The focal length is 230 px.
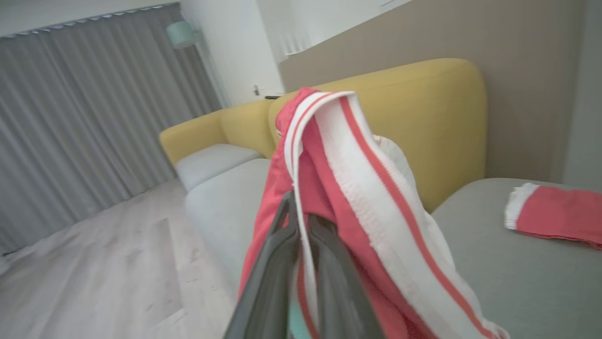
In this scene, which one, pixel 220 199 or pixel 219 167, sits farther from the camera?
pixel 219 167

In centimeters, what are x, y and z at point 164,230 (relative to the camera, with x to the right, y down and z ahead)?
(-106.2, 39.6, 176.5)

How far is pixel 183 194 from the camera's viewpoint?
241.4 centimetres

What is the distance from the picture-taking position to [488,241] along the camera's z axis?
16.70 inches

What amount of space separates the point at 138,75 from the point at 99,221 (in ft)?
5.924

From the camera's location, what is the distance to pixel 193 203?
117.8cm

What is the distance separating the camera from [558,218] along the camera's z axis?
1.243 feet

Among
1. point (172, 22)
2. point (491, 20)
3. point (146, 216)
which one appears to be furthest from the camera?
point (172, 22)

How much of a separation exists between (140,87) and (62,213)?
1.768 m

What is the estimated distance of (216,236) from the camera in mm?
837

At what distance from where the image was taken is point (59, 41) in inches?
92.61

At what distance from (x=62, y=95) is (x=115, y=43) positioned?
849 millimetres

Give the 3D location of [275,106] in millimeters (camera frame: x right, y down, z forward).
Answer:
(-159, -452, 1417)

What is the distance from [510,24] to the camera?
2.081 feet

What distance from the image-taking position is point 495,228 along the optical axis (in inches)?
17.57

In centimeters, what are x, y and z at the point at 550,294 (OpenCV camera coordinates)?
(35.5, 16.3, 30.5)

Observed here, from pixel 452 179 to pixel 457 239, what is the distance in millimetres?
326

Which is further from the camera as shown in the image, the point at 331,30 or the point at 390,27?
the point at 331,30

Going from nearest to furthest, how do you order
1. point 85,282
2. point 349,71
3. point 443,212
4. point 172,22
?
point 443,212
point 349,71
point 85,282
point 172,22

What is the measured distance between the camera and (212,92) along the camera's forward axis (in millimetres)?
3283

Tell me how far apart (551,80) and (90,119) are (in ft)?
12.455

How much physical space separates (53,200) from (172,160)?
1.546 meters

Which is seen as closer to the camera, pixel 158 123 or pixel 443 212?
pixel 443 212
